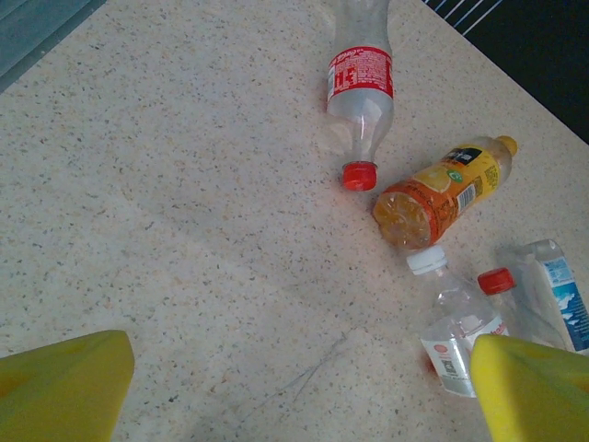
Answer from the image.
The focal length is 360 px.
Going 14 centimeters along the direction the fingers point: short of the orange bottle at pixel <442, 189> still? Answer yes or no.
yes
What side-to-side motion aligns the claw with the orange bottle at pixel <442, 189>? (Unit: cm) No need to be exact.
right by 12 centimeters
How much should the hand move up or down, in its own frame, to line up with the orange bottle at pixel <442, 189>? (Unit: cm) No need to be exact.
down by 5 centimeters
